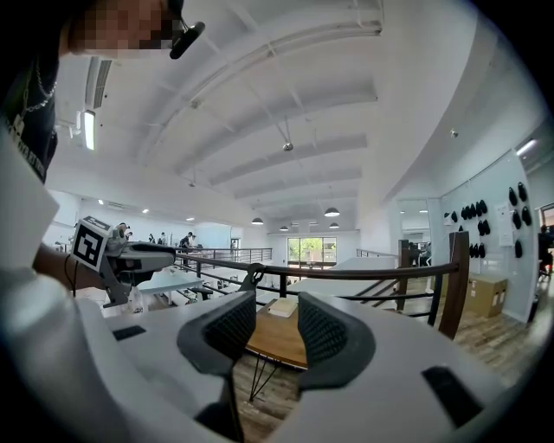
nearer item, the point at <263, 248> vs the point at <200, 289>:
The point at <200, 289>.
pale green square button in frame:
No.
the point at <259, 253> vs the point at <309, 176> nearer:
The point at <309, 176>.
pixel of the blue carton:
Can't see any blue carton.
